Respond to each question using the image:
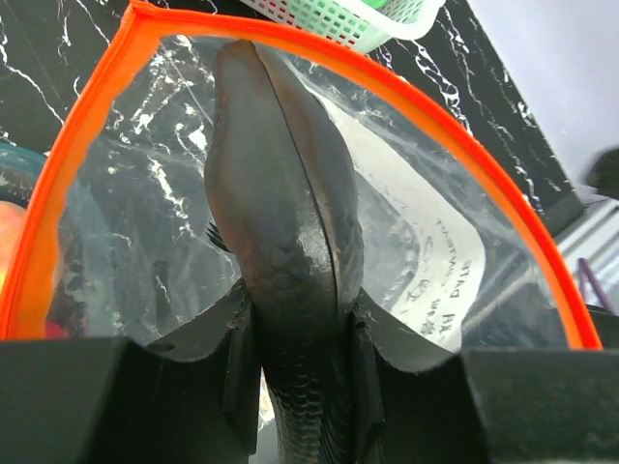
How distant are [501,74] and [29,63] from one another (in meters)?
0.535

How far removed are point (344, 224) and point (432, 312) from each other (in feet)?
0.306

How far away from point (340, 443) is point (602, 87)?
575 mm

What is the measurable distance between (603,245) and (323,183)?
563mm

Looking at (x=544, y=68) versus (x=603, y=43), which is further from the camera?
(x=544, y=68)

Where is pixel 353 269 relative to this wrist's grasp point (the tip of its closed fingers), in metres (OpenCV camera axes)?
(0.014, -0.010, -0.046)

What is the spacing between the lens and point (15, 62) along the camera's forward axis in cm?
31.2

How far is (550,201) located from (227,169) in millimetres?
516

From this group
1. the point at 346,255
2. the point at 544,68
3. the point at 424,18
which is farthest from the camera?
the point at 544,68

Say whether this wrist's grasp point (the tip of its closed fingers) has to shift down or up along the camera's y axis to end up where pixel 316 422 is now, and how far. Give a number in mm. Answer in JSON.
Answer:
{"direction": "down", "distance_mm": 33}

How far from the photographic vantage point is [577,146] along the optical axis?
521mm

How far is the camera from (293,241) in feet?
0.311

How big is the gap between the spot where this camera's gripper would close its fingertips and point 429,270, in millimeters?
58

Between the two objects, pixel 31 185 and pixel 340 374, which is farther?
pixel 31 185

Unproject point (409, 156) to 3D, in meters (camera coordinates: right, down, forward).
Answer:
(0.038, -0.031, 0.145)

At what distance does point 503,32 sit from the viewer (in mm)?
512

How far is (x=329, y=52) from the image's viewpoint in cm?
12.7

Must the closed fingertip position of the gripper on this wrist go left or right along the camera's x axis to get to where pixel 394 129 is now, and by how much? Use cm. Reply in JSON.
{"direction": "right", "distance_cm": 3.3}

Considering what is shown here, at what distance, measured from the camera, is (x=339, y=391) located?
0.103m

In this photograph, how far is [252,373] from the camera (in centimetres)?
9.6

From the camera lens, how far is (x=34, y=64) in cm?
31.6

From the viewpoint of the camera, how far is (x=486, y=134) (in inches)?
18.68

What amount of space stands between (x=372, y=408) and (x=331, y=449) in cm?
5.2

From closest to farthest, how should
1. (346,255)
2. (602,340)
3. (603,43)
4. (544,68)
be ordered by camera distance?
(346,255) → (602,340) → (603,43) → (544,68)

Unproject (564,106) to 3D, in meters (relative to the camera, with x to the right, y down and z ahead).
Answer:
(0.347, -0.176, 0.510)

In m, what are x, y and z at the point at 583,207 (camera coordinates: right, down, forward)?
(0.376, -0.039, 0.514)

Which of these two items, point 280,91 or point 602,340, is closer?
point 280,91
